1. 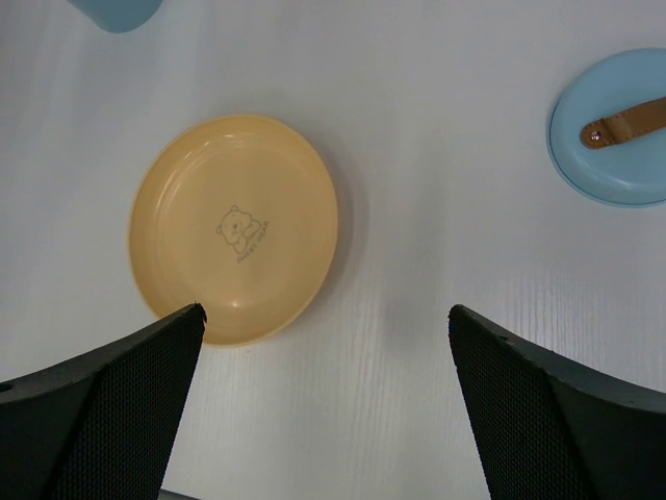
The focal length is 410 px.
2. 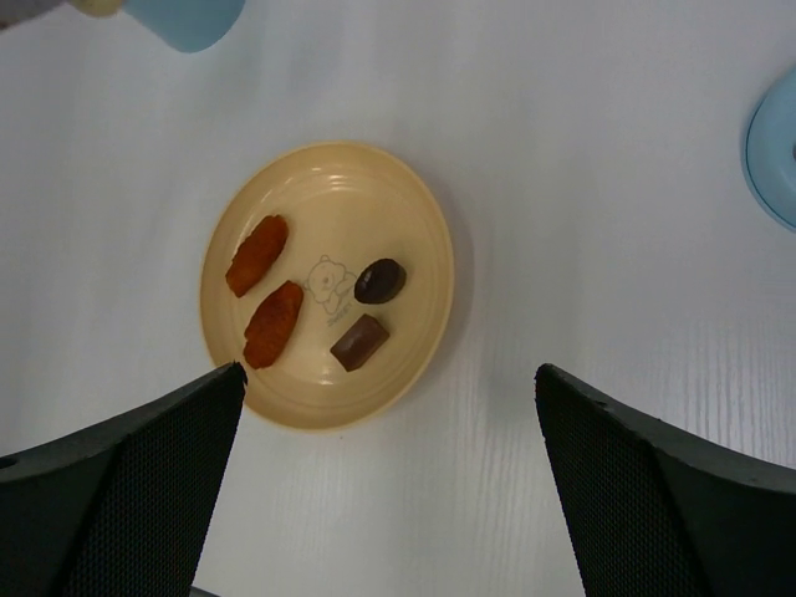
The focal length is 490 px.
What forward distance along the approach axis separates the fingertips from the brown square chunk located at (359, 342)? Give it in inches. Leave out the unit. 4.0
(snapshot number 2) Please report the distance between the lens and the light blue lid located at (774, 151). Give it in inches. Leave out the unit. 9.6
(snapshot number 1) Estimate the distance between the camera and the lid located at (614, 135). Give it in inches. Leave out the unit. 10.3
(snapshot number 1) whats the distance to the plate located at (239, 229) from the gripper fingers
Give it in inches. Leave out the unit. 9.1
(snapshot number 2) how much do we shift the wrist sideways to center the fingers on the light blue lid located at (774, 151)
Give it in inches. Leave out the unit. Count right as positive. 7.7
